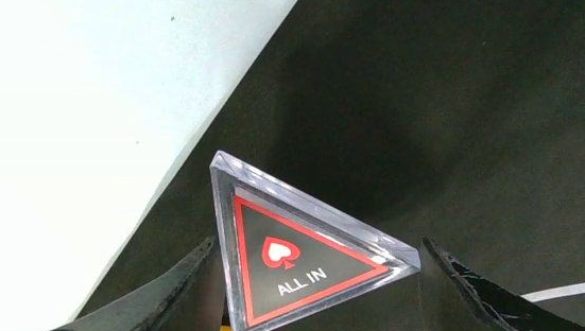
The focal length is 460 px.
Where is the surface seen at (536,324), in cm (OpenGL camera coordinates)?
(4.2, -2.7, -7.3)

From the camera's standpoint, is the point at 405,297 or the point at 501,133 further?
the point at 405,297

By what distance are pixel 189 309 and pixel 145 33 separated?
0.098 meters

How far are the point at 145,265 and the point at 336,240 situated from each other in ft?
0.285

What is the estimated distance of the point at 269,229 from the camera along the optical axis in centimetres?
14.5

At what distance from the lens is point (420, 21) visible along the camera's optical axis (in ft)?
0.442

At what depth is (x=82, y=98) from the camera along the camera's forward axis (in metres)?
0.166

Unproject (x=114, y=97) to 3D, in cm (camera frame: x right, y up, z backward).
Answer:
(-6.1, 2.3, -16.4)

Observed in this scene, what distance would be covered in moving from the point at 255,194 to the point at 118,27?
2.79 inches

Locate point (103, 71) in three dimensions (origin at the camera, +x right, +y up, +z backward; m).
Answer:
(-0.063, 0.031, -0.161)

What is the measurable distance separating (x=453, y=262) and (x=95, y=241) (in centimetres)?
14.2

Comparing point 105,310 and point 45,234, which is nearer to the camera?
point 105,310

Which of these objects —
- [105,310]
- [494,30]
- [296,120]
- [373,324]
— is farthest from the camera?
[373,324]

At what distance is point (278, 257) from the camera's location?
14.9 cm

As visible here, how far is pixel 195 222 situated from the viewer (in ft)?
0.575

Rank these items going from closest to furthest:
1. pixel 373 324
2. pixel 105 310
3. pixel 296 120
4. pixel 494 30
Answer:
pixel 105 310 < pixel 494 30 < pixel 296 120 < pixel 373 324

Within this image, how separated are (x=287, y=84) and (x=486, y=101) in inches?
2.49

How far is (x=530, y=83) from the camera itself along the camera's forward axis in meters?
0.134

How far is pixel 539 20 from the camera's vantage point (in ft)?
0.419

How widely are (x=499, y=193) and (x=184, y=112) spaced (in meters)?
0.110

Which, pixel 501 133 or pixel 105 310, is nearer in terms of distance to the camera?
pixel 105 310

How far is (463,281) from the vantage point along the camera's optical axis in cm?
9.8

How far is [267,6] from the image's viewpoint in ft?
0.468
